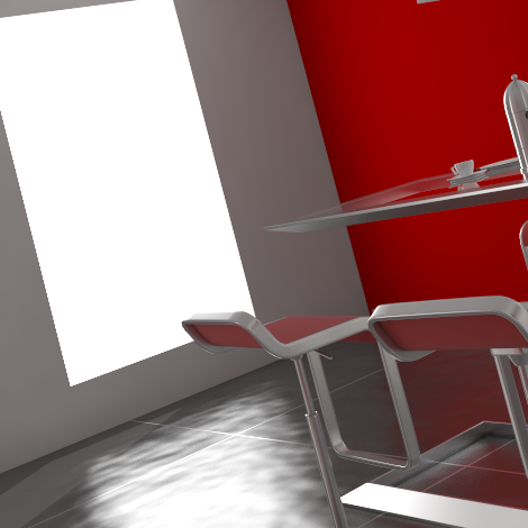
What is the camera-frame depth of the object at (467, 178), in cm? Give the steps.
Opposite edges: (449, 183), (486, 173)
Real size across the line of sight ≈ 12.6 cm
Size in pixels = sqrt((486 - 449)^2 + (183 - 173)^2) = 38 px
Focal length ≈ 1000 px
Depth = focal length * real size / size in pixels = 1000 * 12.6 / 38 = 331.6 cm
